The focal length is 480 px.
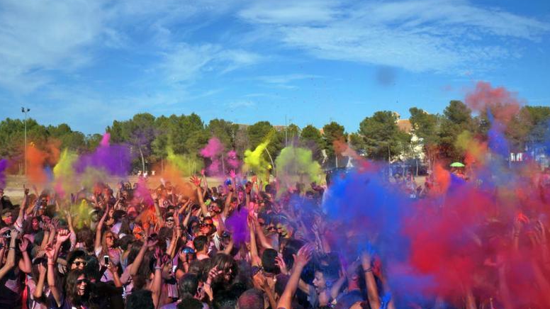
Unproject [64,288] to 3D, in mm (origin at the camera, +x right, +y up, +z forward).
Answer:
(-2086, -1333, 4720)

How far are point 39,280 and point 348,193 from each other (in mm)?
5103

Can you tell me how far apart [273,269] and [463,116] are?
14799 mm

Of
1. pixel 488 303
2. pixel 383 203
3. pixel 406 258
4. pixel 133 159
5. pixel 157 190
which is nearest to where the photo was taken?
pixel 488 303

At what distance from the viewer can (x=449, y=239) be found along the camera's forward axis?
213 inches

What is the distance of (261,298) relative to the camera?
3622 mm

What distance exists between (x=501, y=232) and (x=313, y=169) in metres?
19.0

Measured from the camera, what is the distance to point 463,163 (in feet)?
54.2

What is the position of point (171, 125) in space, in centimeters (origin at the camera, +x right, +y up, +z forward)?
(-1293, 366, 5948)

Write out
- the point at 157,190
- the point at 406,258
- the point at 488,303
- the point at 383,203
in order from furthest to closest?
the point at 157,190
the point at 383,203
the point at 406,258
the point at 488,303

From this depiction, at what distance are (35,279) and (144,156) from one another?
155 feet

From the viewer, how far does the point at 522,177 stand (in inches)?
304

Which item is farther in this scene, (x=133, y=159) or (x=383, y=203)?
(x=133, y=159)

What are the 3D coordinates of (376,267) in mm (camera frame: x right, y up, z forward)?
(953, -1060, 4530)

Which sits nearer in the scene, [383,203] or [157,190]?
[383,203]

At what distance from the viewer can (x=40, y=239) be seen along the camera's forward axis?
6.86 meters

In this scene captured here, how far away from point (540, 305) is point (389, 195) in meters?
3.50

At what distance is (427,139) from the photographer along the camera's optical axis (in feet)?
84.5

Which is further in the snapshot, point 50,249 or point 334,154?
point 334,154

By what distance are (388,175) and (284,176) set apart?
37.6 ft

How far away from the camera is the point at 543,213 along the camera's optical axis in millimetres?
5545

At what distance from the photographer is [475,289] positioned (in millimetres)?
4608

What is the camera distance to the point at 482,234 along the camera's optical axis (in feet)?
17.6
